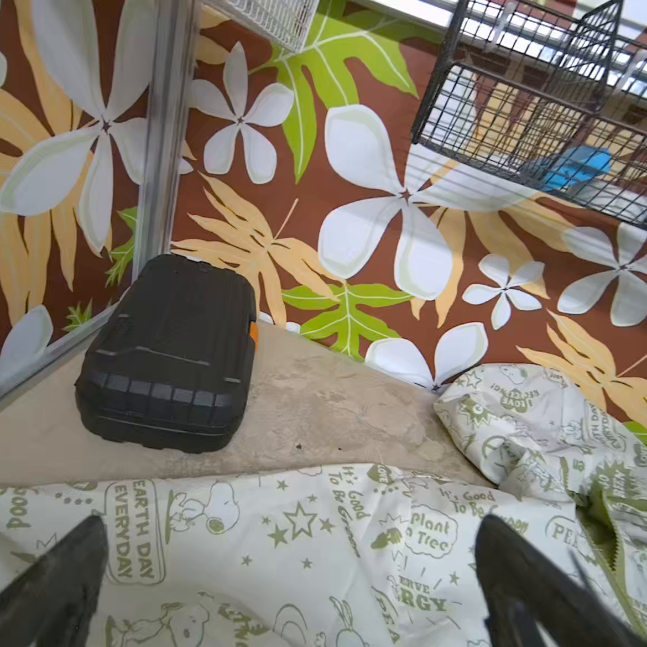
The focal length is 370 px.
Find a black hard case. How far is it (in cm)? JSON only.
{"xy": [162, 385], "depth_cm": 29.5}
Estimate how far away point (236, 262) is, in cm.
56.5
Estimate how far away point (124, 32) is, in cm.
38.5
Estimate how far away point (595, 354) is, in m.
0.502
